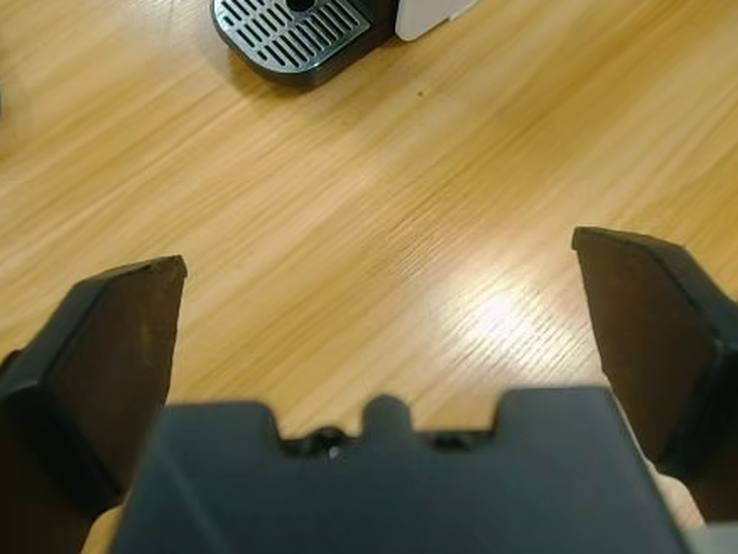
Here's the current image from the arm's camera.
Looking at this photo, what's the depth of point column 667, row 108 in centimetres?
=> About 35.5cm
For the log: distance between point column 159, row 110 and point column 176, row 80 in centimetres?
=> About 2.4cm
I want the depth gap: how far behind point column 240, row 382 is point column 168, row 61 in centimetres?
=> About 5.0cm
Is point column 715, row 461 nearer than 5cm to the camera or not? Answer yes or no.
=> No
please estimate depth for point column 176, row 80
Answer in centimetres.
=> About 32.5cm
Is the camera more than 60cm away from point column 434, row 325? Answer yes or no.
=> No
